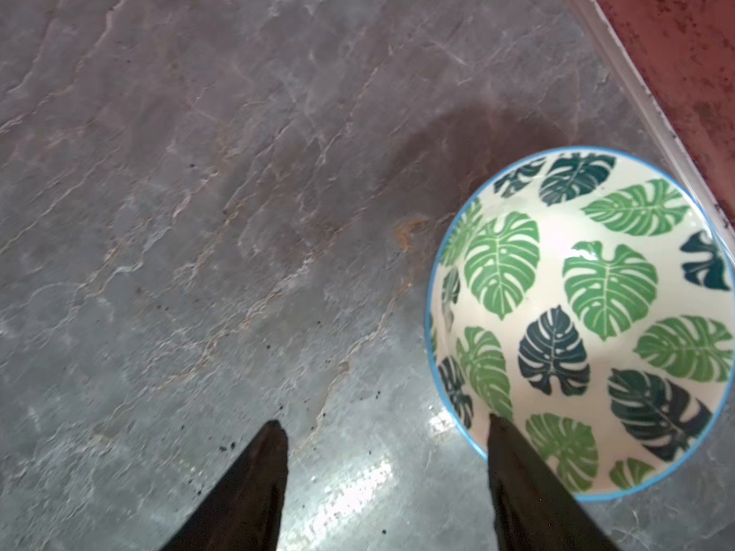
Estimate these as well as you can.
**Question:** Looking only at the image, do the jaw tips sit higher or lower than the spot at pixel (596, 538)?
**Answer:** The jaw tips are higher in the image.

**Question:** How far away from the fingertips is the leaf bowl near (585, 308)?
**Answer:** Around 13.5 centimeters to the leaf bowl near (585, 308).

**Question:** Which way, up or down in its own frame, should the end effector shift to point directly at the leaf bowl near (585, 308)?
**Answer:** The gripper should go down.

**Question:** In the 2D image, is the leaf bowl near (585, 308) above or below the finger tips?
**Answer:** In the 2D image, the leaf bowl near (585, 308) is above the finger tips.

